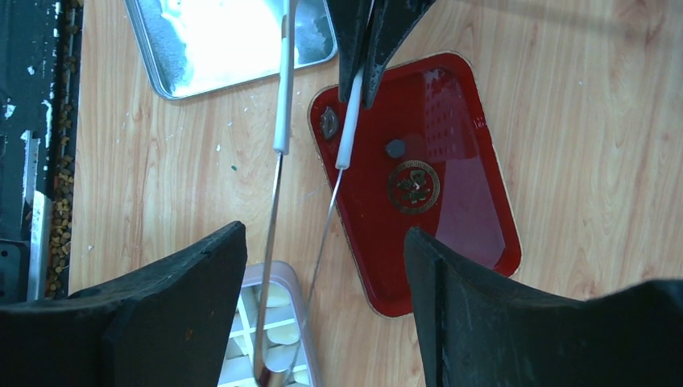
- Which way should the silver tray at 209,40 slide to get closer to the centre of the photo, left or right?
- Right
- Hit the silver tray at 209,40 sideways toward the nearest side edge of the frame. Which way is that, right or left?
- Left
